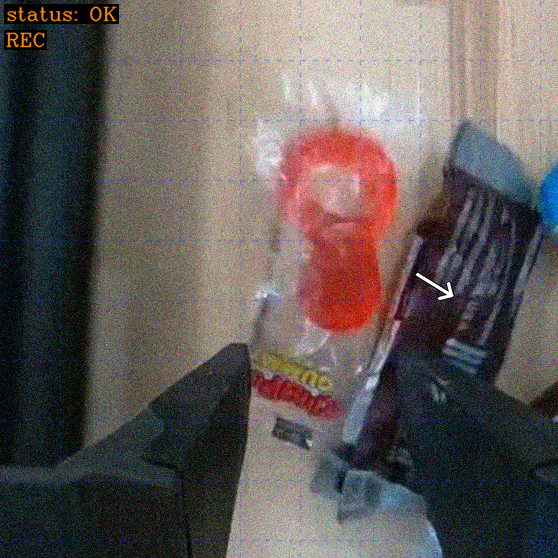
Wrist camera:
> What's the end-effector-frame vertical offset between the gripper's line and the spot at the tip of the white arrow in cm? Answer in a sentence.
Viewed through the wrist-mounted camera, the spot at the tip of the white arrow is displaced vertically from the gripper's boresight by 1.6cm up.
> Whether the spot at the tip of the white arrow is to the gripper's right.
yes
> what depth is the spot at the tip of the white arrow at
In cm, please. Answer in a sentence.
Relative to the camera, the spot at the tip of the white arrow sits at a depth of 10.9cm.
